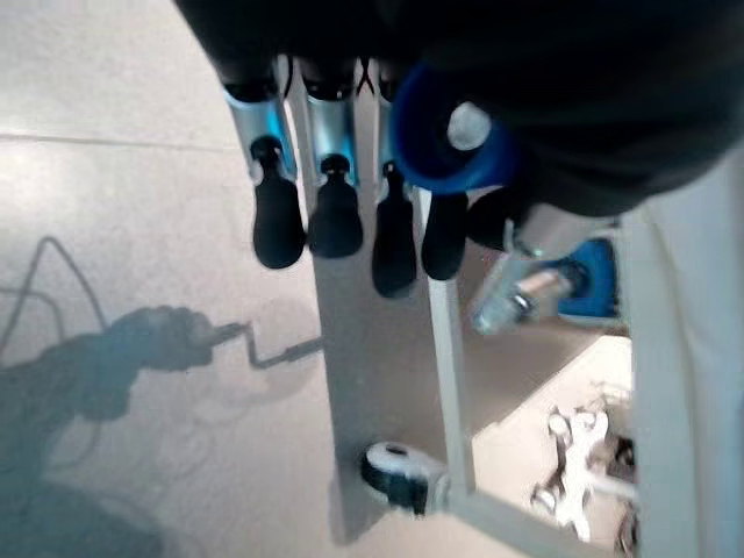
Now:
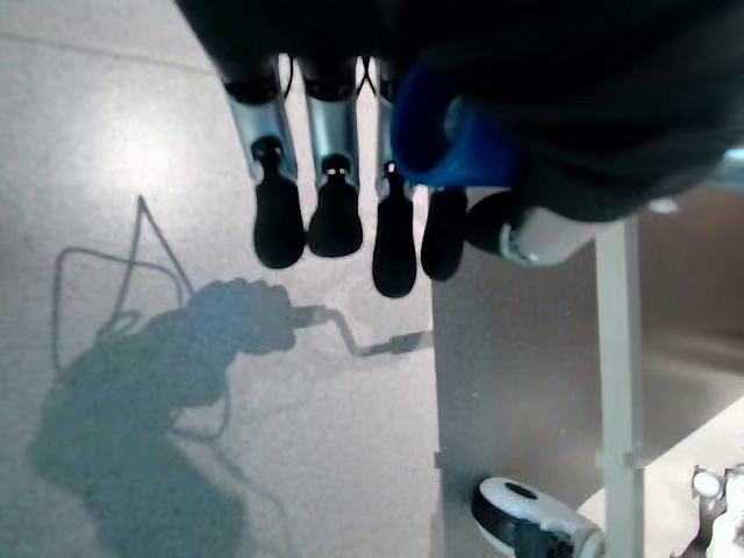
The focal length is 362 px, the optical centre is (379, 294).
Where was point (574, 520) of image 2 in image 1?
[430, 467]
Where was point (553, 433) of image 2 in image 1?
[426, 402]
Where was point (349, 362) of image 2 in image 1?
[247, 370]
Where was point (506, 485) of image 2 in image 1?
[386, 448]
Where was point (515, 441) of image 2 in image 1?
[395, 413]
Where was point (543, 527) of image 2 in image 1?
[407, 476]
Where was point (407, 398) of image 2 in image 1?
[301, 392]
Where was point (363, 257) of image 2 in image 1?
[252, 282]
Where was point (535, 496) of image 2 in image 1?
[406, 454]
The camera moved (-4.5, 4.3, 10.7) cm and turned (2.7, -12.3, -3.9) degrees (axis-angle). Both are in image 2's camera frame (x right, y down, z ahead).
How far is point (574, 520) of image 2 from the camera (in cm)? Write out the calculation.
Same point in image 1: (430, 467)
Lens distortion: small
Corrected for the turn = (430, 467) rotated by (-2.7, 12.3, 3.9) degrees = (502, 505)
Parallax in x = 502 - 574 = -72 px
Pixels from centre = 502 - 379 = 123 px
Depth = (focal length × move right - pixels from centre × move ahead) / parallax = (362 × (-4.5) - 123 × 10.7) / (-72) = (-1629 - 1316.1) / (-72) = -2945.1 / (-72) = 40.9 cm
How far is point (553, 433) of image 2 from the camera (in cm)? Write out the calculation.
Same point in image 1: (426, 402)
Lens distortion: small
Corrected for the turn = (426, 402) rotated by (-2.7, 12.3, 3.9) degrees = (501, 433)
Parallax in x = 501 - 553 = -52 px
Pixels from centre = 501 - 379 = 122 px
Depth = (focal length × move right - pixels from centre × move ahead) / parallax = (362 × (-4.5) - 122 × 10.7) / (-52) = (-1629 - 1305.4) / (-52) = -2934.4 / (-52) = 56.4 cm
